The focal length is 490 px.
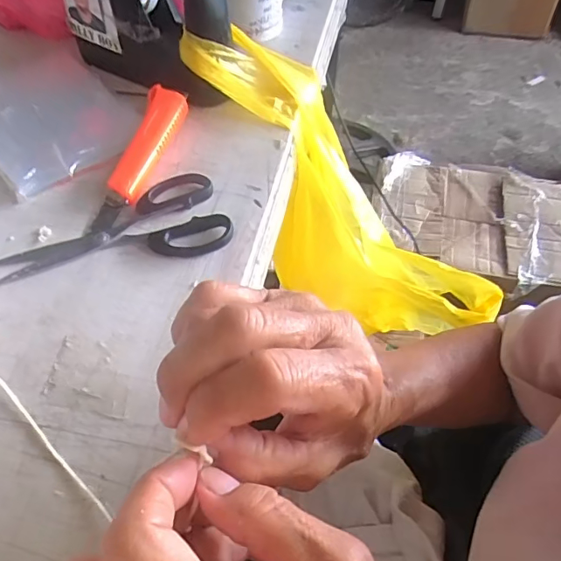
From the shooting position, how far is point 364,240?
475 millimetres

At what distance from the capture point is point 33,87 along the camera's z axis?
0.50 metres

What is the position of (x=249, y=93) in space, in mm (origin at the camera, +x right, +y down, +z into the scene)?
(-28, -171, 464)

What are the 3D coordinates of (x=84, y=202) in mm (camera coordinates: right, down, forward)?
(-157, -61, 398)

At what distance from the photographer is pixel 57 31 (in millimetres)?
559

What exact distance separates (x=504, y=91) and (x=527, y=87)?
0.07 m

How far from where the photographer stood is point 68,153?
435mm

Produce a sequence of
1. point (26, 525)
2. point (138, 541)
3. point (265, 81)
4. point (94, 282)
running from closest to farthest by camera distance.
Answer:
point (138, 541), point (26, 525), point (94, 282), point (265, 81)

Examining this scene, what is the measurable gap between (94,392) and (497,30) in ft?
6.73

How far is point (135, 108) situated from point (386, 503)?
1.357 ft

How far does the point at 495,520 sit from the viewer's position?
0.901 ft

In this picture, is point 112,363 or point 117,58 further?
point 117,58

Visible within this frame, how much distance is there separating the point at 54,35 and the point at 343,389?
568 millimetres

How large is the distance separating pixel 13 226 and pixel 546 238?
1.00m

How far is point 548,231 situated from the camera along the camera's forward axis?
1031 millimetres

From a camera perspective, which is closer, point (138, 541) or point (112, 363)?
point (138, 541)

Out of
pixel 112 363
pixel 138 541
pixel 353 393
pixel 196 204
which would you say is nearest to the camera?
pixel 138 541

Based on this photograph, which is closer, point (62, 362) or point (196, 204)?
point (62, 362)

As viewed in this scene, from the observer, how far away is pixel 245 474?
6.68 inches

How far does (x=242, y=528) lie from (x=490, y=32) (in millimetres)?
2130

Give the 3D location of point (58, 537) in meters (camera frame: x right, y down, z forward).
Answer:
(-0.117, 0.136, 0.250)

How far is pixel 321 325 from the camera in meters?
0.18

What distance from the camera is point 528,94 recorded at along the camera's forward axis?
1.70m
